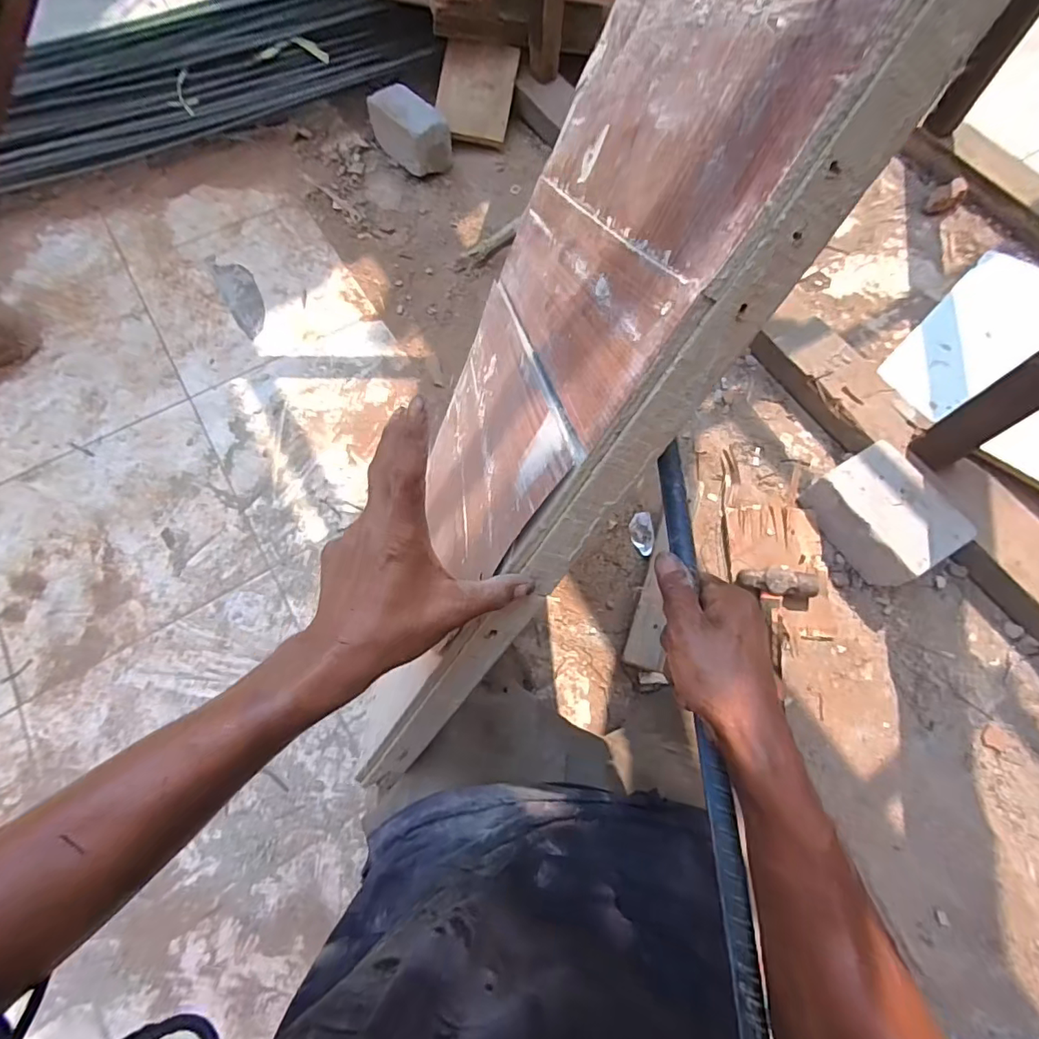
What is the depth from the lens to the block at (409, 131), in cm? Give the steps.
Edge pixels: (377, 90), (445, 172)
Physical span across the view ≈ 24.9 cm
Apparent span = √((445 − 377)² + (172 − 90)²) = 107 px
Focal length ≈ 520 px
Distance = focal length × physical span ÷ apparent span = 520 × 24.9 ÷ 107 = 121.0 cm
